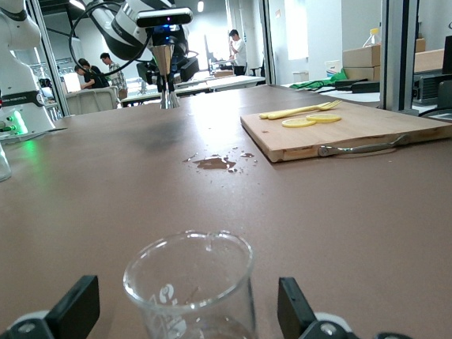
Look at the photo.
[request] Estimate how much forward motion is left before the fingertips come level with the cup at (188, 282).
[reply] The cup at (188, 282): 1.4 cm.
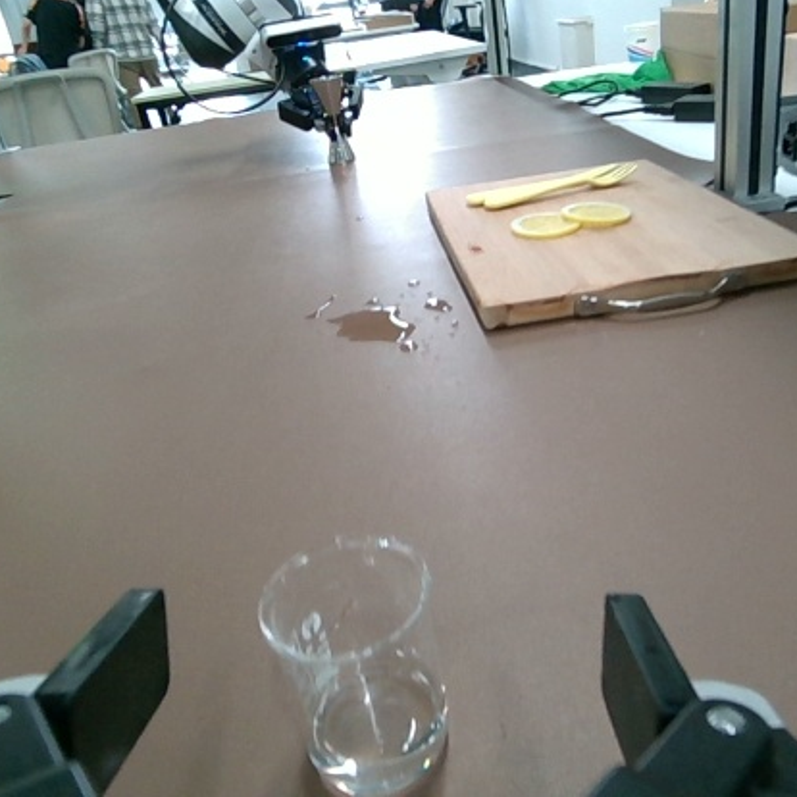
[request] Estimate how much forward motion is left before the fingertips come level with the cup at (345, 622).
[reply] The cup at (345, 622): 9.9 cm.
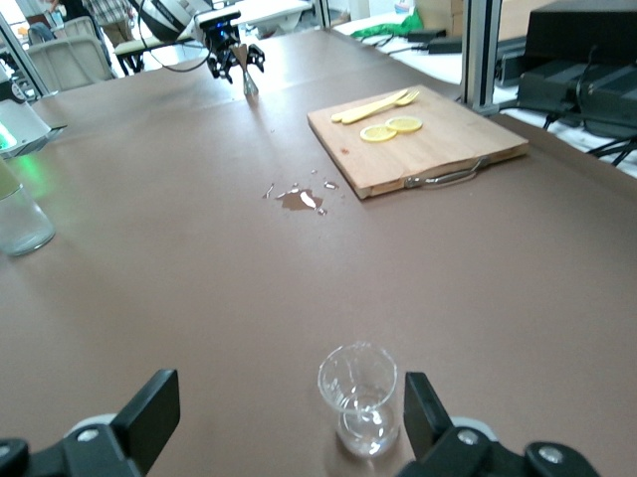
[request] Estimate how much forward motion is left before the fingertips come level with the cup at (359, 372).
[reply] The cup at (359, 372): 12.6 cm.
